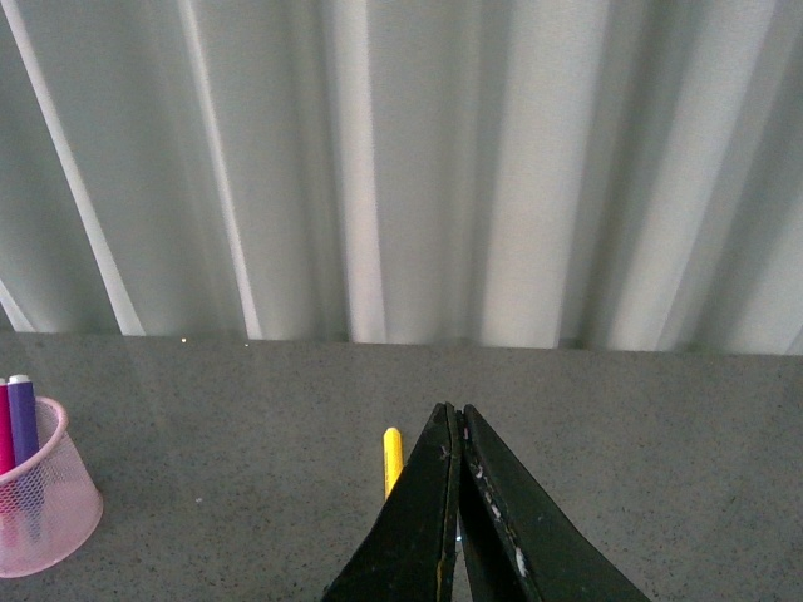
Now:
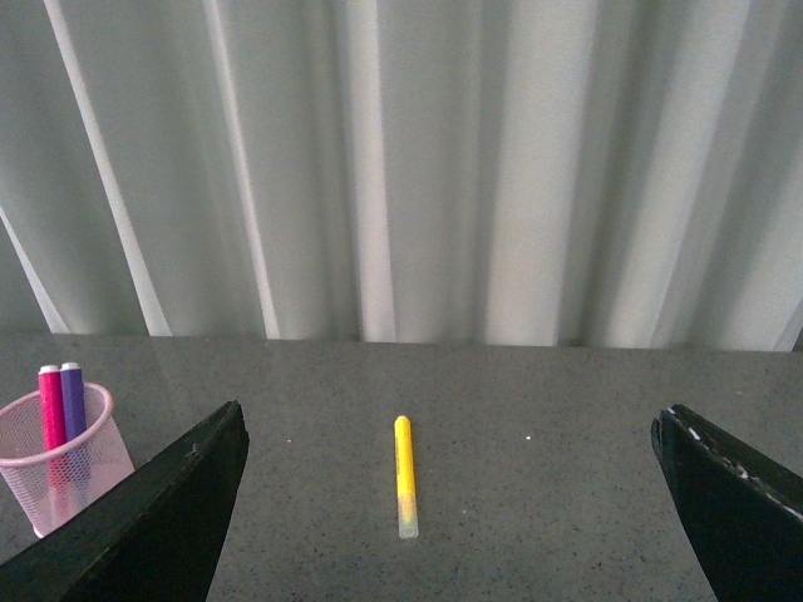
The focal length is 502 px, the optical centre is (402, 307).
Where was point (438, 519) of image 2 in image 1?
hidden
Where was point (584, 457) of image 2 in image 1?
[588, 474]
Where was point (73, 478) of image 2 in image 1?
[23, 504]
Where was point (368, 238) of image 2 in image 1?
[356, 233]
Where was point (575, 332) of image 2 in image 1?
[576, 334]
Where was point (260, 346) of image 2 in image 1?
[240, 348]
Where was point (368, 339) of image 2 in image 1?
[356, 339]
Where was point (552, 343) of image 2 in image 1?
[553, 345]
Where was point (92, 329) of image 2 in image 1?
[59, 327]
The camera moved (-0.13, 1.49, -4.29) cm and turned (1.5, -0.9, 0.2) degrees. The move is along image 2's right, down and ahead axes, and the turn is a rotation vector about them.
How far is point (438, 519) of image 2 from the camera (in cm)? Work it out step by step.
Same point in image 1: hidden, so can't triangulate
Depth ≈ 41.5 cm
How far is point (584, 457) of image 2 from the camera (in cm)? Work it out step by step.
Same point in image 1: (588, 474)
Lens distortion: small
With the camera's turn undone = (588, 474) rotated by (-1.5, 0.9, -0.2) degrees = (599, 489)
Parallax in y = 489 − 457 = 32 px
Pixels from centre = 489 − 307 = 182 px
Depth = (focal length × move down − pixels from centre × move ahead) / parallax = (502 × 1.49 − 182 × (-4.29)) / 32 = (747.98 − (-780.78)) / 32 = 1528.76 / 32 = 47.8 cm
